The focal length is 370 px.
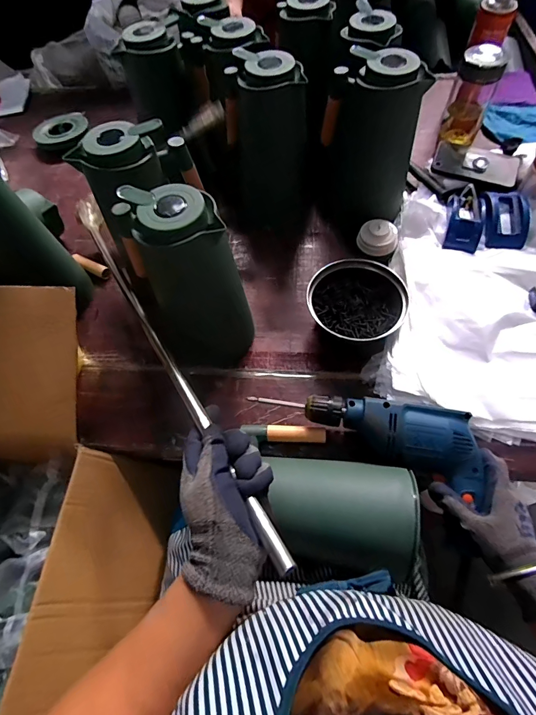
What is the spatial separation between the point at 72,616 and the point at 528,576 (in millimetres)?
515

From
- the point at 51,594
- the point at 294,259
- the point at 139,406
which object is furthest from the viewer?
the point at 294,259

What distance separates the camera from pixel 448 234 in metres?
0.668

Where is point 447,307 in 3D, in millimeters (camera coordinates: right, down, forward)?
(279, -78, 579)

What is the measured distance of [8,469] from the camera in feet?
2.065

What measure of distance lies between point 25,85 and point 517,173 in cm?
125.9

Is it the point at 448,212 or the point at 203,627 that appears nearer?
the point at 203,627

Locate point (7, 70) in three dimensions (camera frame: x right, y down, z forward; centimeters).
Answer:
(-132.2, -145.5, 188.7)

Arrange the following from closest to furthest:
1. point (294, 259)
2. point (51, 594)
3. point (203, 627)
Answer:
point (203, 627), point (51, 594), point (294, 259)

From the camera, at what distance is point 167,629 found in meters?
0.281

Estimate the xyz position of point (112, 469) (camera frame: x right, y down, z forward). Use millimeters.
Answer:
(-226, 163, 540)

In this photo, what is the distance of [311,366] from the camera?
1.905ft

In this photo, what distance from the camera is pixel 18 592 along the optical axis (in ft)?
1.668

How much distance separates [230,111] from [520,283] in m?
0.564

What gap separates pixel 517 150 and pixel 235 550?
34.39 inches

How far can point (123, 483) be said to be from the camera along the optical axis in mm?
548

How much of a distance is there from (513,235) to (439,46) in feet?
3.790

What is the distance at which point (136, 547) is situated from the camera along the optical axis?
531 millimetres

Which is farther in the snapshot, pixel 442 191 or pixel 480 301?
pixel 442 191

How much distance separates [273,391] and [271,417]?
3.9 cm

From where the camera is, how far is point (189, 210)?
401mm

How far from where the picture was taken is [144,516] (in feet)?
1.823

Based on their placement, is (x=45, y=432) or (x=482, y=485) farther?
(x=45, y=432)
